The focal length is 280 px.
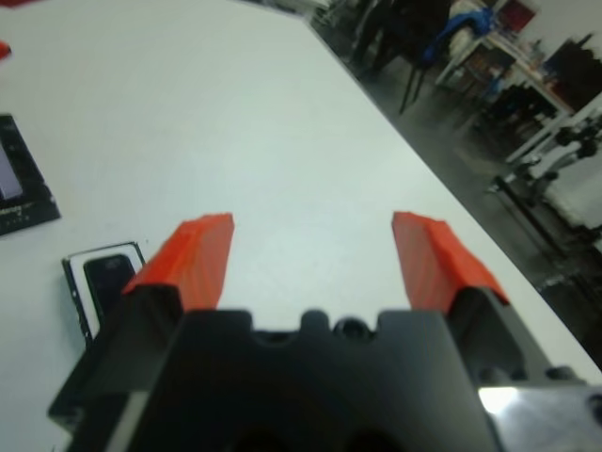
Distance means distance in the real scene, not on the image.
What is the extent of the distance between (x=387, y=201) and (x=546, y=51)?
4.208 metres

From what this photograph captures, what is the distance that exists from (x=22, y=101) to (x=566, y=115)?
3760 millimetres

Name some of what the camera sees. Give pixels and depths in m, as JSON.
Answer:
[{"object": "lid", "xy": [18, 184], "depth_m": 0.210}, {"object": "box", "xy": [73, 274], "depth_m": 0.196}]

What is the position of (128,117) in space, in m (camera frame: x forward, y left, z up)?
(0.329, 0.214, 0.149)

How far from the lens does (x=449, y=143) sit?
2.886 m

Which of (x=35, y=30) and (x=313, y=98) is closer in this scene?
(x=35, y=30)

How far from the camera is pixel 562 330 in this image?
1.481ft

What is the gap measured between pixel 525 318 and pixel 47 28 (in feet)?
2.607

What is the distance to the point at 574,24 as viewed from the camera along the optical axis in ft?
9.640

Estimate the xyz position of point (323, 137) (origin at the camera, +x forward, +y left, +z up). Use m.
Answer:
(0.478, -0.022, 0.180)

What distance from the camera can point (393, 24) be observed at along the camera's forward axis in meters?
2.361

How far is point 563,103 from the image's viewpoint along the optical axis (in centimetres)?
257.1

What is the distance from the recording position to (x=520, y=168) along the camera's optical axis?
8.916ft

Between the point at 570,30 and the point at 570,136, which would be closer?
the point at 570,136

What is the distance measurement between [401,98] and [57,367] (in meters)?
3.510

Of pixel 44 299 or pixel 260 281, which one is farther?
pixel 260 281

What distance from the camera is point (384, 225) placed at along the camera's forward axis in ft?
1.351

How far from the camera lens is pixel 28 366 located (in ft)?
0.573
